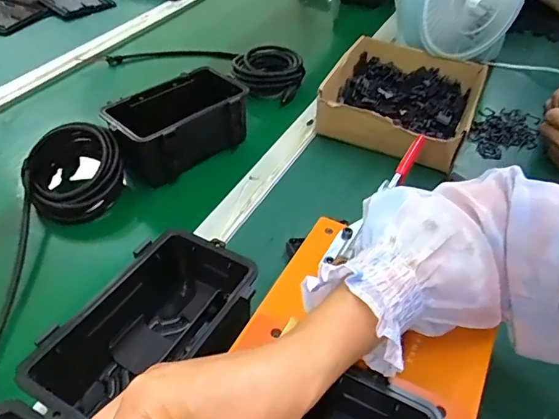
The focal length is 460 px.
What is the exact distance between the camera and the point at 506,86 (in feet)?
2.800

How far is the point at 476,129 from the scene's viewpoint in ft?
2.242

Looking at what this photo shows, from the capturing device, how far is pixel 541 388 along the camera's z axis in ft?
1.284

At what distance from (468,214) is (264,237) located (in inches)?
10.94

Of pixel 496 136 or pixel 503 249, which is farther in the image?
pixel 496 136

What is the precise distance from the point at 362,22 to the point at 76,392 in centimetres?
96.1

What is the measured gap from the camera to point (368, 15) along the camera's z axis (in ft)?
3.523

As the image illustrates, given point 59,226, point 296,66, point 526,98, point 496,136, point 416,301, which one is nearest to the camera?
point 416,301

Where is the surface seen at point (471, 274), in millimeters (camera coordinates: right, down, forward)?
(128, 43, 302)

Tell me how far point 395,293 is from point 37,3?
0.977 metres

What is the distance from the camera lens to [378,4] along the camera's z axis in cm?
107.0

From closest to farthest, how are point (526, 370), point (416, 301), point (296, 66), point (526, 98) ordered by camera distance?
1. point (416, 301)
2. point (526, 370)
3. point (296, 66)
4. point (526, 98)

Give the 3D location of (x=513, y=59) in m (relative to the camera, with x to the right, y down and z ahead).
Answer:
(0.422, -0.270, 0.812)

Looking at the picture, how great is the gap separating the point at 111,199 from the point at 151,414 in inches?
17.67

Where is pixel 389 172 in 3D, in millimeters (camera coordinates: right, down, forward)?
(150, -51, 624)

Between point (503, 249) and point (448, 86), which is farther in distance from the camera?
point (448, 86)

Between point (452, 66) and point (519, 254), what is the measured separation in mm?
491

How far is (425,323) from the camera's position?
31.8 cm

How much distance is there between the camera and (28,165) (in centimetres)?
56.4

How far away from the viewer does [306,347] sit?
251mm

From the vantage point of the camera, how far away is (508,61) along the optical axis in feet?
2.667

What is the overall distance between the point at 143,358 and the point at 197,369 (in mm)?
206
